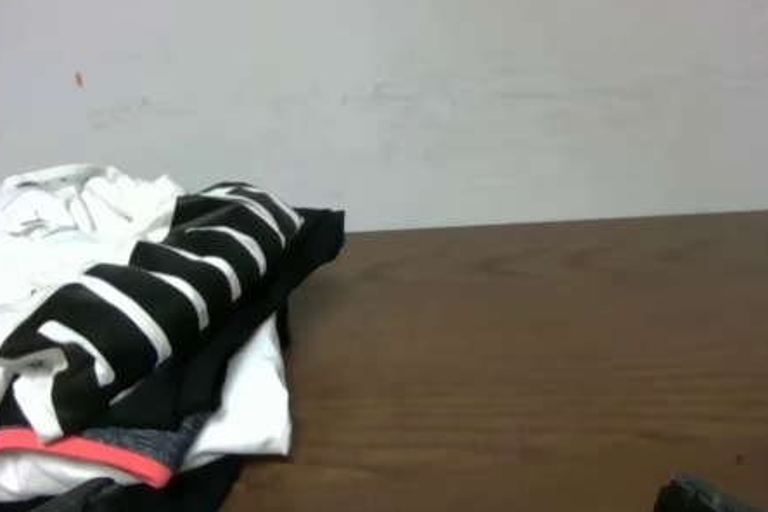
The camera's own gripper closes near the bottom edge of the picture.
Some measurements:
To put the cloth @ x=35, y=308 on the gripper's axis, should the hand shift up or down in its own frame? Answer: It's down in the gripper's frame.
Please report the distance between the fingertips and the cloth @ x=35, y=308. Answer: It's 229 mm.
